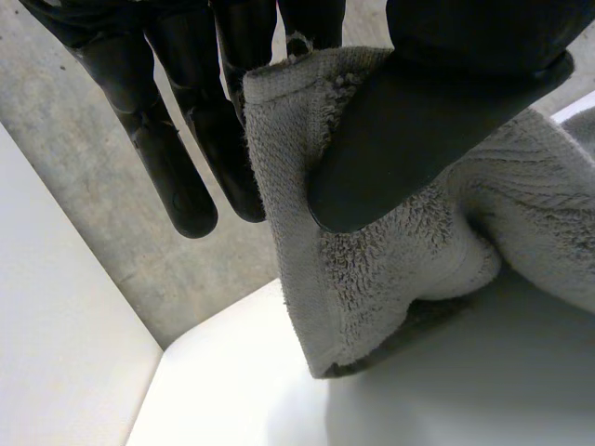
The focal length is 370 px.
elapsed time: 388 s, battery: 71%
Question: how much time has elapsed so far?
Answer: 388 s have elapsed.

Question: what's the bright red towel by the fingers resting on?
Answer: the towel is actually grey, not bright red, and it's lying over a smooth white surface.

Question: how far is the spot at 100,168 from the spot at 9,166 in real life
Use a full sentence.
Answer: Going straight from the spot at 9,166 to the spot at 100,168 covers 11.8cm.

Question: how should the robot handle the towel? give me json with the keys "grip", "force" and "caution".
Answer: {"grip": "pinch an edge between thumb and fingers", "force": "gentle but firm", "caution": "lift slowly so the loose folds don't snag"}

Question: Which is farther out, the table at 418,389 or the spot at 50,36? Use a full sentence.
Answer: Between the spot at 50,36 and the table at 418,389, the one that lies farther from the camera is the spot at 50,36.

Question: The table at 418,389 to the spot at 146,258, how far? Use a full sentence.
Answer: The Euclidean distance from the table at 418,389 to the spot at 146,258 measures 51.2cm.

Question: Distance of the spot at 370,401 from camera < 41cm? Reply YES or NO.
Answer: YES.

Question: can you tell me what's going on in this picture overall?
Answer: a black robotic hand is reaching in from the top, with its fingers at a crumpled grey towel. the towel lies over a smooth white surface, and there's a mottled, concrete-like grey surface behind it.

